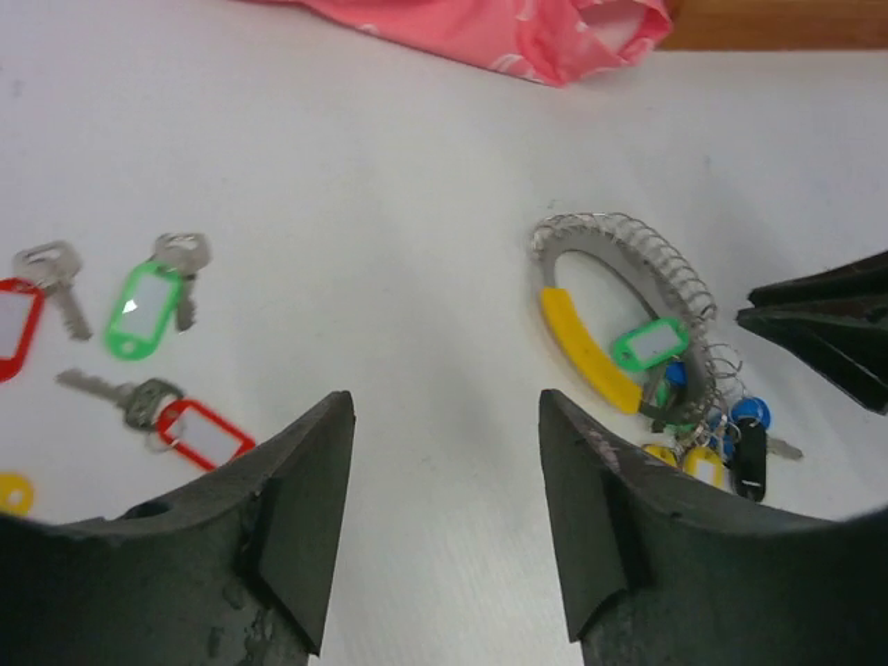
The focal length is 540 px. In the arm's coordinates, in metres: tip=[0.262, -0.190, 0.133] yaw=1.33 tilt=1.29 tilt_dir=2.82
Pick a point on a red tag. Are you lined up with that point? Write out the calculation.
Red tag: pixel (196, 430)
Spot straight below the gripper: (385, 467)
Offset right in the image ≈ -0.085 m
Offset up in the image ≈ 0.013 m
Image right, in the arm's axes = (cos(yaw), sin(yaw)) = (cos(1.33), sin(1.33)) = (0.238, 0.971)
Image up, in the arm's axes = (-sin(yaw), cos(yaw)) = (-0.971, 0.238)
Move = offset right × image right + offset up × image up = -0.085 × (0.238, 0.971) + 0.013 × (-0.971, 0.238) = (-0.033, -0.079) m
Goal = tip + move = (0.262, -0.190) + (-0.033, -0.079) = (0.229, -0.269) m
Distance to move = √((-0.033)² + (-0.079)²) = 0.086 m
Lined up (within 0.02 m)? 0.086 ≥ 0.02, so no
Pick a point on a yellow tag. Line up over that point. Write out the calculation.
Yellow tag: pixel (17, 491)
Spot straight below the gripper: (385, 467)
Offset right in the image ≈ -0.147 m
Offset up in the image ≈ -0.013 m
Image right, in the arm's axes = (cos(yaw), sin(yaw)) = (cos(1.33), sin(1.33)) = (0.238, 0.971)
Image up, in the arm's axes = (-sin(yaw), cos(yaw)) = (-0.971, 0.238)
Move = offset right × image right + offset up × image up = -0.147 × (0.238, 0.971) + (-0.013) × (-0.971, 0.238) = (-0.022, -0.146) m
Goal = tip + move = (0.262, -0.190) + (-0.022, -0.146) = (0.240, -0.336) m
Distance to move = √((-0.022)² + (-0.146)²) = 0.148 m
Lined up before the move (within 0.02 m)? 0.148 ≥ 0.02, so no
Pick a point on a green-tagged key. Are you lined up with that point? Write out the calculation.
Green-tagged key: pixel (648, 346)
Spot straight below the gripper: (385, 467)
Offset right in the image ≈ 0.144 m
Offset up in the image ≈ 0.068 m
Image right, in the arm's axes = (cos(yaw), sin(yaw)) = (cos(1.33), sin(1.33)) = (0.238, 0.971)
Image up, in the arm's axes = (-sin(yaw), cos(yaw)) = (-0.971, 0.238)
Move = offset right × image right + offset up × image up = 0.144 × (0.238, 0.971) + 0.068 × (-0.971, 0.238) = (-0.032, 0.156) m
Goal = tip + move = (0.262, -0.190) + (-0.032, 0.156) = (0.230, -0.034) m
Distance to move = √((-0.032)² + 0.156²) = 0.159 m
Lined up (within 0.02 m)? 0.159 ≥ 0.02, so no
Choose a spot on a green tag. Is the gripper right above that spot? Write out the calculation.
Green tag: pixel (153, 290)
Spot straight below the gripper: (385, 467)
Offset right in the image ≈ -0.112 m
Offset up in the image ≈ 0.076 m
Image right, in the arm's axes = (cos(yaw), sin(yaw)) = (cos(1.33), sin(1.33)) = (0.238, 0.971)
Image up, in the arm's axes = (-sin(yaw), cos(yaw)) = (-0.971, 0.238)
Move = offset right × image right + offset up × image up = -0.112 × (0.238, 0.971) + 0.076 × (-0.971, 0.238) = (-0.100, -0.091) m
Goal = tip + move = (0.262, -0.190) + (-0.100, -0.091) = (0.162, -0.281) m
Distance to move = √((-0.100)² + (-0.091)²) = 0.135 m
Lined up (within 0.02 m)? 0.135 ≥ 0.02, so no
